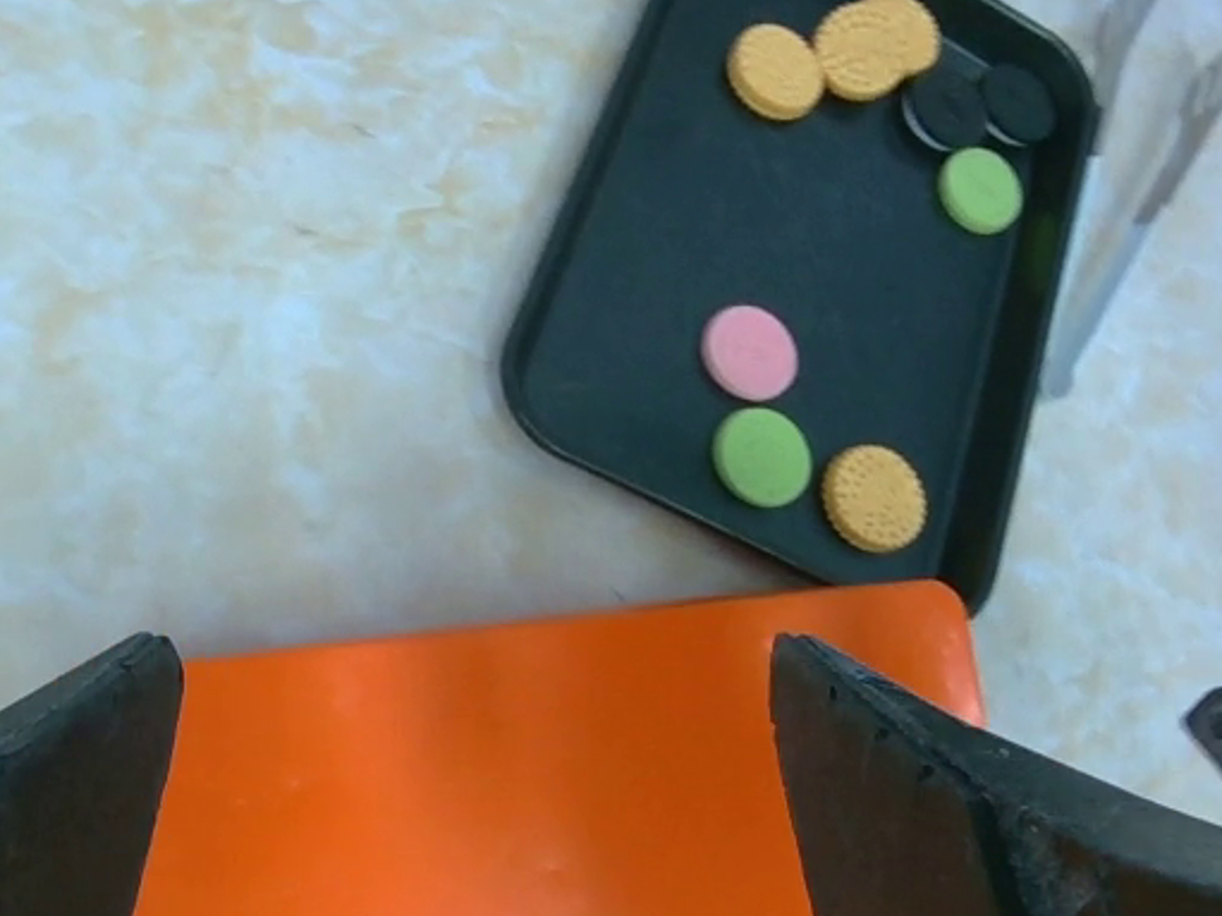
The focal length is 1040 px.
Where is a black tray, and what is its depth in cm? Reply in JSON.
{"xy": [725, 211], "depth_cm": 48.5}
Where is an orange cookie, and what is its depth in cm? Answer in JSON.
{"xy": [852, 39], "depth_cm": 51.3}
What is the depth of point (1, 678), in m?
0.356
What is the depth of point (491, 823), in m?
0.322
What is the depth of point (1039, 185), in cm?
53.4
